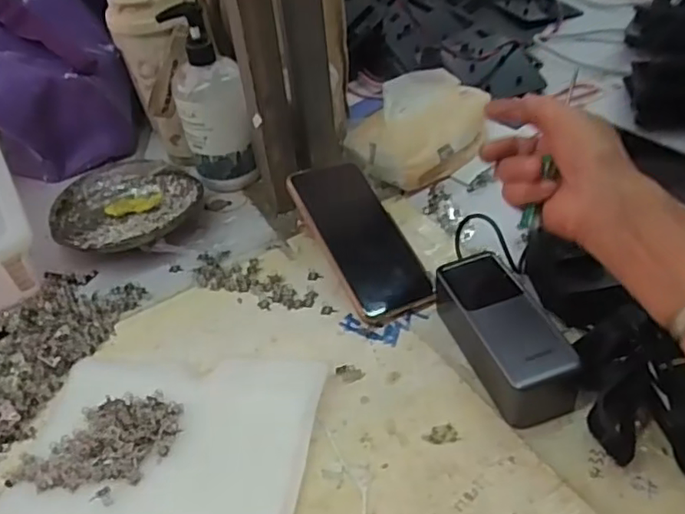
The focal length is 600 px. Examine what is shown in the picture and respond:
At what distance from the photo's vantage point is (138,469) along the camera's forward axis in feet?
1.36

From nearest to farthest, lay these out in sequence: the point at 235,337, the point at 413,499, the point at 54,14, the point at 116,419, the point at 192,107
the point at 413,499
the point at 116,419
the point at 235,337
the point at 192,107
the point at 54,14

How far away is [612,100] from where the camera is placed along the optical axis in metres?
0.71

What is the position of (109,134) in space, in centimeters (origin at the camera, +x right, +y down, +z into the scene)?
(-27.1, -14.2, 70.0)

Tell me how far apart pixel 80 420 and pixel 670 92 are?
0.65 metres

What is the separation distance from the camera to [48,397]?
18.68 inches

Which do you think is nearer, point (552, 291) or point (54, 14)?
point (552, 291)

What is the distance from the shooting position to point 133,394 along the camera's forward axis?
17.76 inches

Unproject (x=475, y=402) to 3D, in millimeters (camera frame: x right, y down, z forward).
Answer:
(97, 106, 439)

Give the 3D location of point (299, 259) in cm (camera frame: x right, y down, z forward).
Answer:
(-4.0, 0.3, 55.9)

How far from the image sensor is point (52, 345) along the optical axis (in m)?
0.50

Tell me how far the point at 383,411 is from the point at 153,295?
9.61 inches

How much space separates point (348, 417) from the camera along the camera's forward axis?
1.435 feet

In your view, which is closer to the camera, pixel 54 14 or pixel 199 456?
pixel 199 456

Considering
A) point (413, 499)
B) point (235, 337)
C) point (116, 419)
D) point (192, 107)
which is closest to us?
point (413, 499)

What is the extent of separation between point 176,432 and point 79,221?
0.28m

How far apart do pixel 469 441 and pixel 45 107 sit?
55.0 centimetres

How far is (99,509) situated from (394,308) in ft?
0.86

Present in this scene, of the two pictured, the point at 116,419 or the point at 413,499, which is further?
the point at 116,419

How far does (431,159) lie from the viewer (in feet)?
1.99

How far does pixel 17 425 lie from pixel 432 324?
33.0 cm

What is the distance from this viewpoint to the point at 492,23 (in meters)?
0.81

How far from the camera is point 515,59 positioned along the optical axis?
75.6 cm
